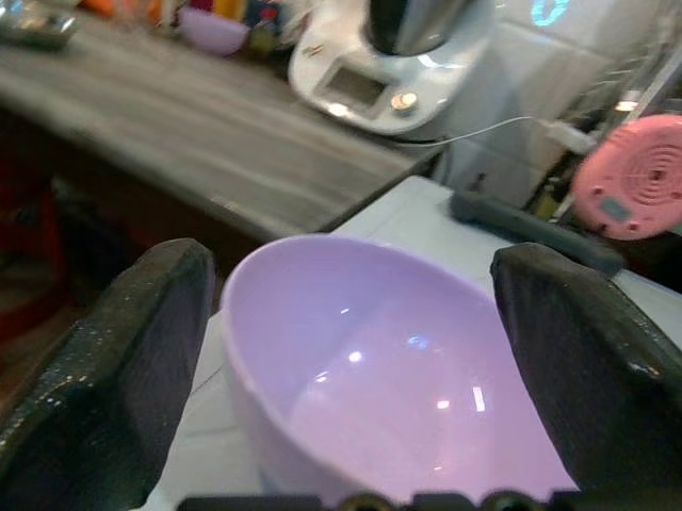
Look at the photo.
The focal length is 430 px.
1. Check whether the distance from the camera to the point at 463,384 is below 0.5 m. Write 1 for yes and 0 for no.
1
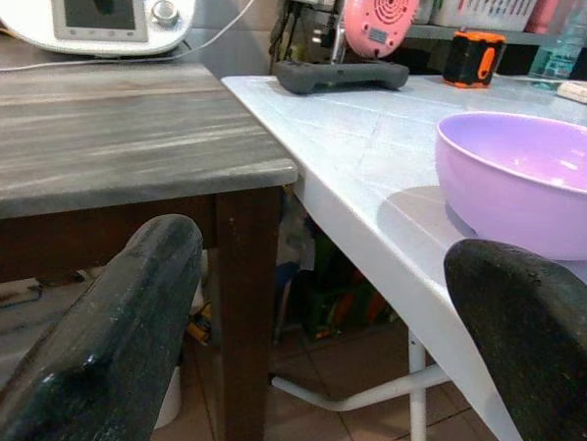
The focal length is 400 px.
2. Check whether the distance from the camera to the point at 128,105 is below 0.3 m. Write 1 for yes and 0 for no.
0
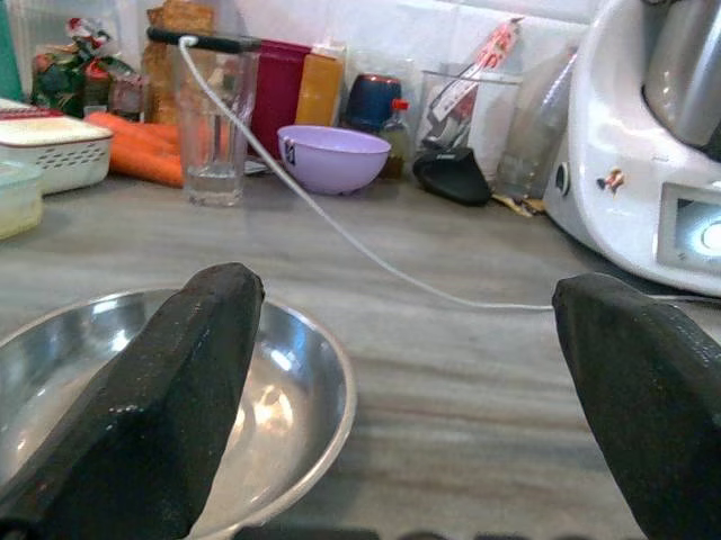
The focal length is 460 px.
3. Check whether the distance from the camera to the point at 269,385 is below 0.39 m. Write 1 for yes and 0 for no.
1
